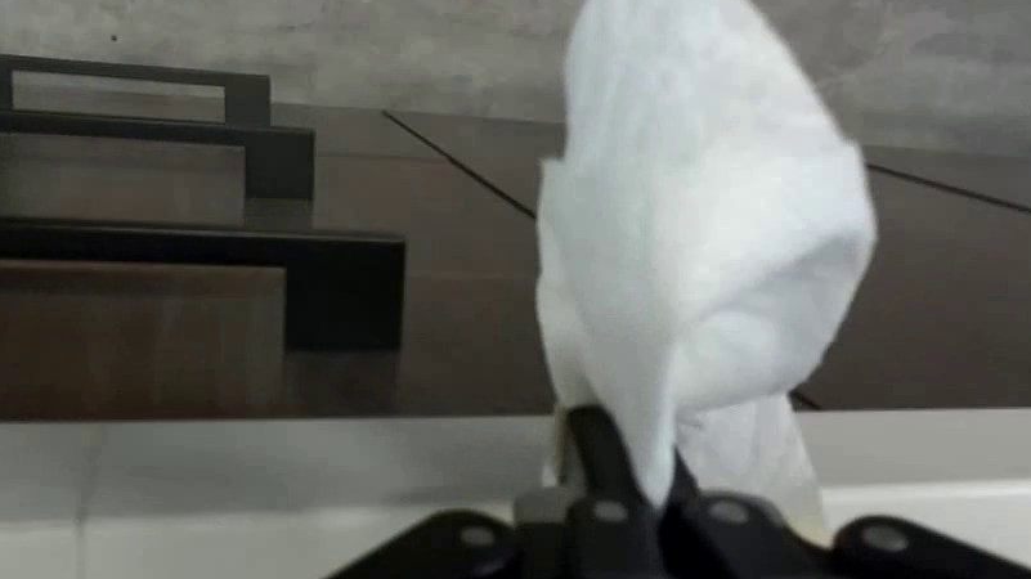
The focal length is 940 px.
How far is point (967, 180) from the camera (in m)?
0.83
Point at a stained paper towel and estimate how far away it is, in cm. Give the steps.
Position in the image: (708, 229)
Opposite edges: (542, 187), (871, 245)
Size in the image = √((871 - 542)² + (245 - 187)²) = 334 px
Physical size ≈ 5.5 cm
Depth = focal length · physical size / size in the image = 940 · 5.5 / 334 = 15.5 cm
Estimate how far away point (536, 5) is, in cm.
98.8
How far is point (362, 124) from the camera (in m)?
0.81
